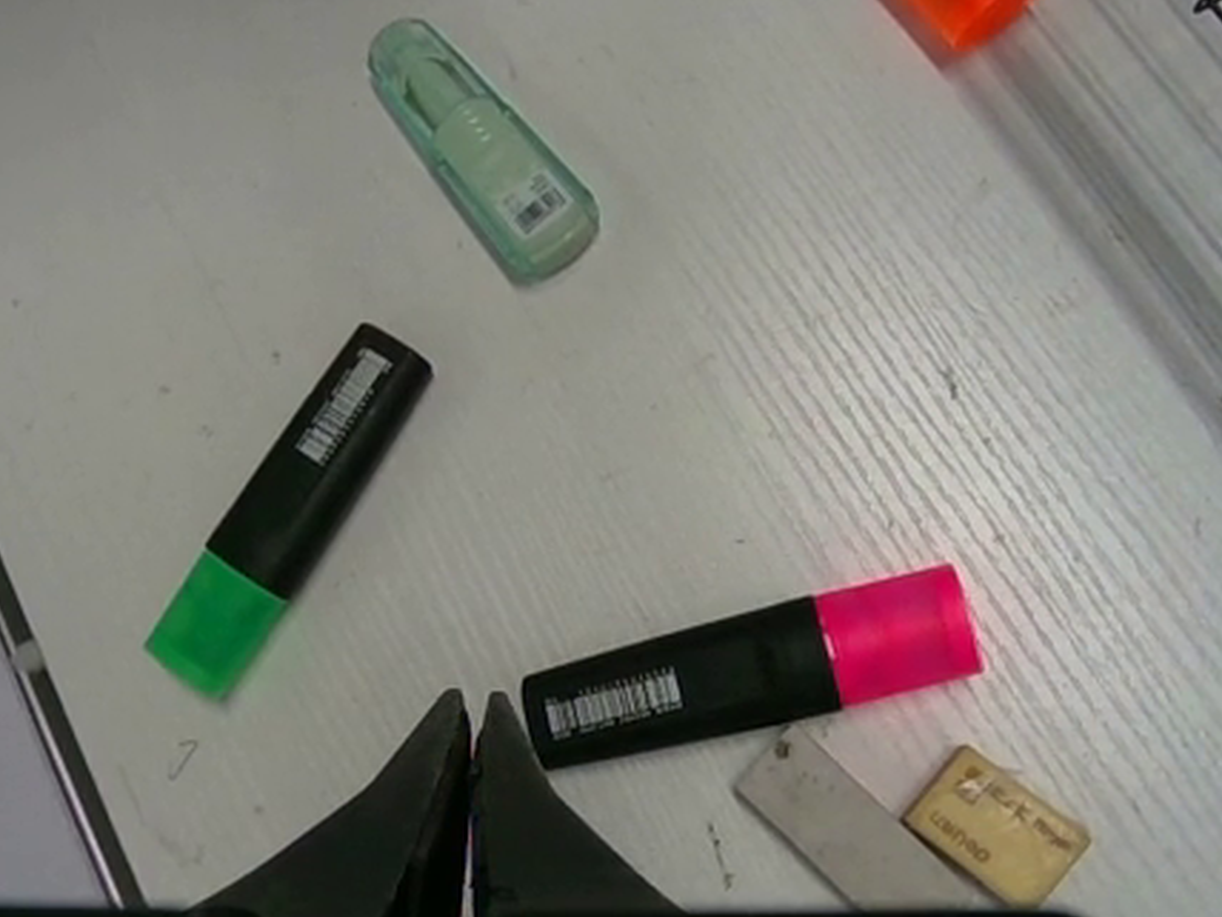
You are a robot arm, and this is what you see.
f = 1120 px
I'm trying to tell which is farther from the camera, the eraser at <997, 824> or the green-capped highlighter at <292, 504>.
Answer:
The green-capped highlighter.
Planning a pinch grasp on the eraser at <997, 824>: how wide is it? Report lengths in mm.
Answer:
About 22 millimeters.
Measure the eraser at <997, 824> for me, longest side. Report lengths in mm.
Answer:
About 33 millimeters.
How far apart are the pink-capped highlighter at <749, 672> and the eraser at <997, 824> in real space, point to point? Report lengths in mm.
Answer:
About 63 millimeters.
